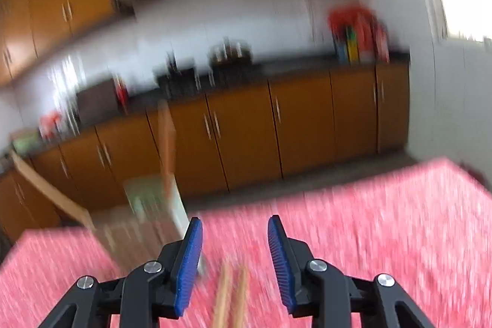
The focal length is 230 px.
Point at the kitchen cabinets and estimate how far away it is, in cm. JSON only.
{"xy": [244, 131], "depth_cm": 145.2}
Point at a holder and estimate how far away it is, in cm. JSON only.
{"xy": [150, 217], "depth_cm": 26.1}
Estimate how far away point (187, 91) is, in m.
1.393
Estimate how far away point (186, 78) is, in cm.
150.6
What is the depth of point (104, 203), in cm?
157.8
